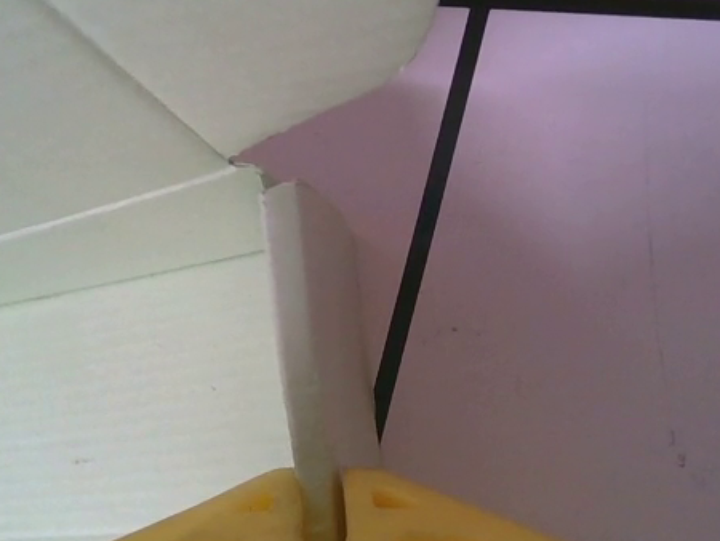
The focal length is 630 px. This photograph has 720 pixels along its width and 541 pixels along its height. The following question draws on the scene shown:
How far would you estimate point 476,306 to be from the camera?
12.0 cm

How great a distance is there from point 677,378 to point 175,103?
90 mm

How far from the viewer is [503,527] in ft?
0.240

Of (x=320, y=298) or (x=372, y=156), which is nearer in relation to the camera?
(x=320, y=298)

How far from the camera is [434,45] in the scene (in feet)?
0.421

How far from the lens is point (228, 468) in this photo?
13.2cm

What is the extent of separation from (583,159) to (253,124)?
0.208ft

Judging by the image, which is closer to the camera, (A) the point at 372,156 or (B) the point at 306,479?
(B) the point at 306,479

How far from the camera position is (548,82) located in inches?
4.72

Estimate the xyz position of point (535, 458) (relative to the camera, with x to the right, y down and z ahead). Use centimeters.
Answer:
(3.1, 3.3, 11.4)

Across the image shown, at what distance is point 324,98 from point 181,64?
0.020 metres

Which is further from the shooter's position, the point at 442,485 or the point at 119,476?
the point at 119,476

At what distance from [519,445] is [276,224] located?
0.059 meters

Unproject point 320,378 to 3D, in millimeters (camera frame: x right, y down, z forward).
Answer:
(-6, 16, 92)

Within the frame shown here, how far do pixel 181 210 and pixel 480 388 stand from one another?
63 millimetres

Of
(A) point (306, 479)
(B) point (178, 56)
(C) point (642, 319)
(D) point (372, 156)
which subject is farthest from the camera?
(D) point (372, 156)

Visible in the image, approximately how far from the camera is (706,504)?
0.104m

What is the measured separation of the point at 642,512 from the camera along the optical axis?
0.107 metres

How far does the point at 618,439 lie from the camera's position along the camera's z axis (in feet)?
0.359

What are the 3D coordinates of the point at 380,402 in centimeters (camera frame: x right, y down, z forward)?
(0.4, 2.6, 12.4)

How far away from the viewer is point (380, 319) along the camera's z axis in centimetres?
12.6

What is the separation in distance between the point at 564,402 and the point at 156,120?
82 millimetres

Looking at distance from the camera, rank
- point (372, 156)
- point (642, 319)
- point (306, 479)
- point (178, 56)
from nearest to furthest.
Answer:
1. point (178, 56)
2. point (306, 479)
3. point (642, 319)
4. point (372, 156)
